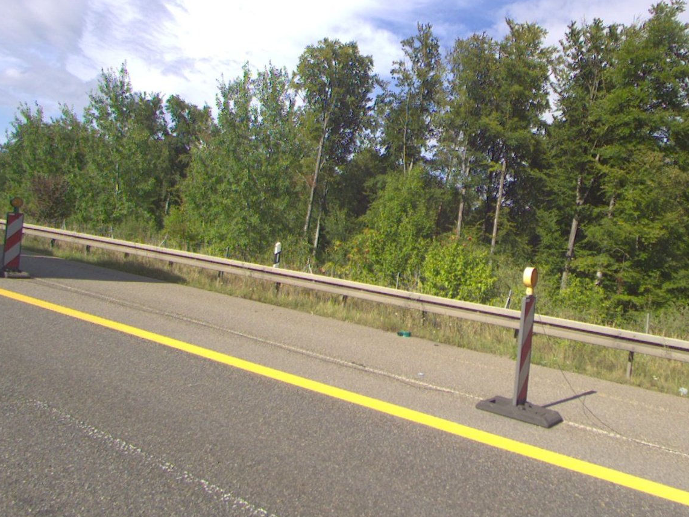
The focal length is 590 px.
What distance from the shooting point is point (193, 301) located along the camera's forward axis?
11962 mm

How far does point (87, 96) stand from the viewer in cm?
3847

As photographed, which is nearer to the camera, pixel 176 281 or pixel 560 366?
pixel 560 366

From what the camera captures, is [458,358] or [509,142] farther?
[509,142]

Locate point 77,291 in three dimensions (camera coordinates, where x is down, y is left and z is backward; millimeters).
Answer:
(568, 4825, -11679)

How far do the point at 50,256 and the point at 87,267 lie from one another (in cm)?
270

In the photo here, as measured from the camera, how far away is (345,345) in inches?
352

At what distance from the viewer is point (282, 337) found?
905cm

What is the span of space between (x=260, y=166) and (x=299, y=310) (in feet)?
65.7

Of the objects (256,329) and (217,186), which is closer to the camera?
(256,329)

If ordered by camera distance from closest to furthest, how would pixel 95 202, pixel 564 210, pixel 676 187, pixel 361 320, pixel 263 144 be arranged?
pixel 361 320
pixel 263 144
pixel 676 187
pixel 95 202
pixel 564 210

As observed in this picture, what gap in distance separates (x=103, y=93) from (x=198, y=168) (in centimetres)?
915

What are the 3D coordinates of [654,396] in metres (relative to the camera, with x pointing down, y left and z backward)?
(1.81, -4.21, -7.63)

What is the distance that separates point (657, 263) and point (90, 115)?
3611cm

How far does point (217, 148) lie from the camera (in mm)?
32144

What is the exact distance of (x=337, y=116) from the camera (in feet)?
236

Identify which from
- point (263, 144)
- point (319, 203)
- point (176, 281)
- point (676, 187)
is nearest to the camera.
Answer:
point (176, 281)

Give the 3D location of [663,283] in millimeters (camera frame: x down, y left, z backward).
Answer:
(1529, -20094, -35192)

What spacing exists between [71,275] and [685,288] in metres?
34.6

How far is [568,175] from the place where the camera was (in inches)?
2101

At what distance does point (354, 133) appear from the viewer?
76.9 m

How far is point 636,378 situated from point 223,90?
2648 centimetres

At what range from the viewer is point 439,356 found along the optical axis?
8.89 m
